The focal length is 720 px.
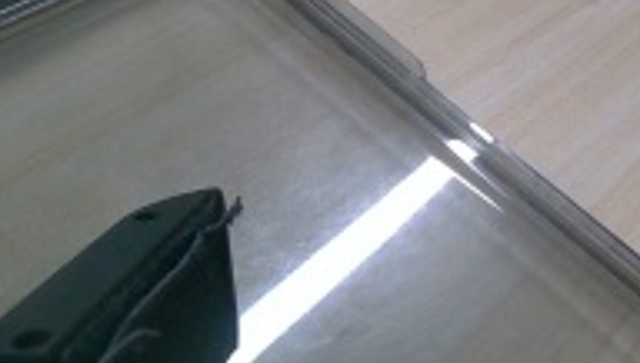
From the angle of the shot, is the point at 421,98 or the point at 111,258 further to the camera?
the point at 421,98

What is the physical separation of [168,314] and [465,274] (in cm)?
8.0

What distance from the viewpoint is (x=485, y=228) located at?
152 millimetres

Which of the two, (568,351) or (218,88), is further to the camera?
(218,88)

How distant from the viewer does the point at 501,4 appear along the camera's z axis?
0.191 m

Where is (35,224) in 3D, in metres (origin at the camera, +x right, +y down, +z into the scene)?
(-0.052, 0.008, 0.148)

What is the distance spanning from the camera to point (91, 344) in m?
0.067

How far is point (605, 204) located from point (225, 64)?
3.67 inches

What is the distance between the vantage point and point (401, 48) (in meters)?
0.179

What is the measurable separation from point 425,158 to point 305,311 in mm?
45

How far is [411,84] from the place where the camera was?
172 millimetres

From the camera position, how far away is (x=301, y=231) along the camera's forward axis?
0.491 ft

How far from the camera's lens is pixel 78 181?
0.503 ft

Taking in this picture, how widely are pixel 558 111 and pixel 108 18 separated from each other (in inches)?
4.26

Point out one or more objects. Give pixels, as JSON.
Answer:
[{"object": "clear lid", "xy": [558, 328]}]

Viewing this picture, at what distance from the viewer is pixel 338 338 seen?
138 millimetres

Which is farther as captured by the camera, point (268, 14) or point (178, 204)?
point (268, 14)

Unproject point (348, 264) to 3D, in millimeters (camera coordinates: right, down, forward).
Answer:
(6, 17, 146)
